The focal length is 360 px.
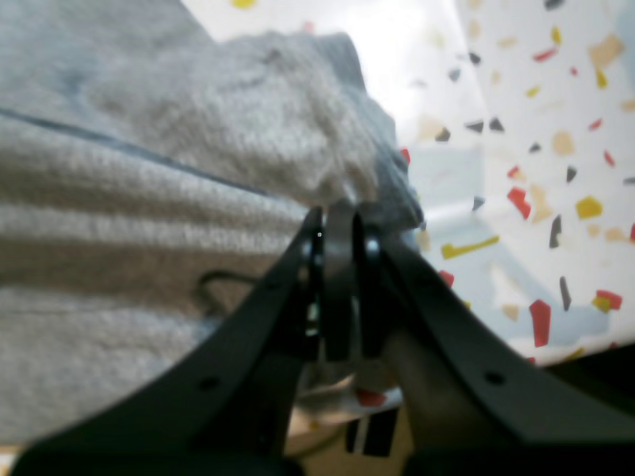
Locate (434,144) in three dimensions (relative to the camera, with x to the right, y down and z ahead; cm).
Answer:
(6.4, -5.1, 19.3)

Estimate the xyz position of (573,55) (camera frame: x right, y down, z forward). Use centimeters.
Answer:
(15.0, -10.7, 19.9)

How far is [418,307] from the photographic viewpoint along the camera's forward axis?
0.236ft

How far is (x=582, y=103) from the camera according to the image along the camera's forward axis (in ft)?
0.646

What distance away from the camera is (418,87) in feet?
0.641

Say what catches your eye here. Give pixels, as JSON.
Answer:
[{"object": "T-shirt", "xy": [188, 164]}]

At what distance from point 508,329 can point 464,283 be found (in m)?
0.034

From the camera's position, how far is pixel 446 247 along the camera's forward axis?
0.188 meters

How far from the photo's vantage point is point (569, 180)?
0.633 ft

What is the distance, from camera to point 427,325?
6.7 centimetres

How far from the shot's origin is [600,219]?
0.191 meters

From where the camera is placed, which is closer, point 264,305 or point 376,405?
point 264,305

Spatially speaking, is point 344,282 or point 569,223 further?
point 569,223

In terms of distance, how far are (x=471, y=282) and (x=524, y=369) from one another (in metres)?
0.139

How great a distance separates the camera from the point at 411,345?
0.075 metres

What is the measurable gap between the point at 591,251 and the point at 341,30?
0.185m

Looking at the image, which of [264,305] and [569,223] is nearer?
[264,305]

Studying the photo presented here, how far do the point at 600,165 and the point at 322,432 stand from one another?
0.212 meters
